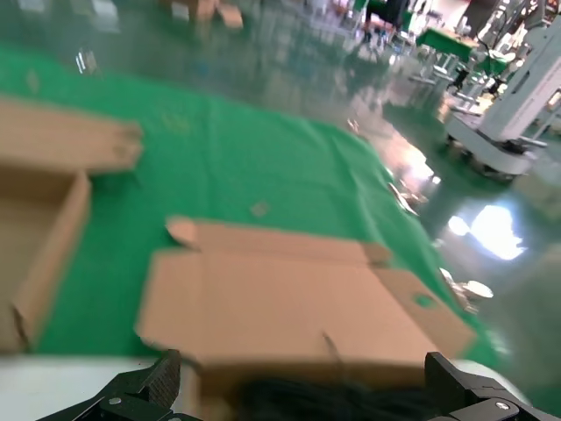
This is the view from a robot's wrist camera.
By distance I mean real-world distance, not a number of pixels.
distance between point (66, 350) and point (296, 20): 6.113 metres
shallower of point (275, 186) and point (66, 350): point (66, 350)
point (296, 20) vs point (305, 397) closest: point (305, 397)
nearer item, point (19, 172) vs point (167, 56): point (19, 172)
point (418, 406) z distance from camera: 0.294 metres
